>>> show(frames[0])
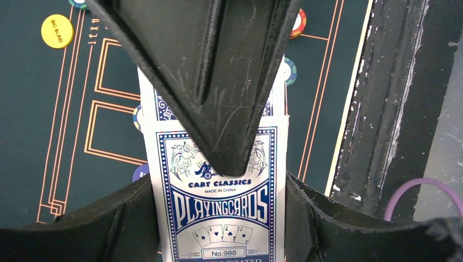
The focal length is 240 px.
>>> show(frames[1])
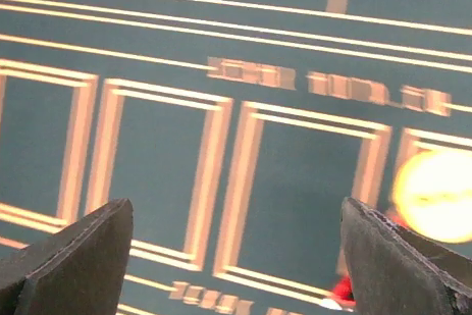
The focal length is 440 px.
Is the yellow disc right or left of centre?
Right
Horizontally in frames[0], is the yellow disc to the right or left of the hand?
Left
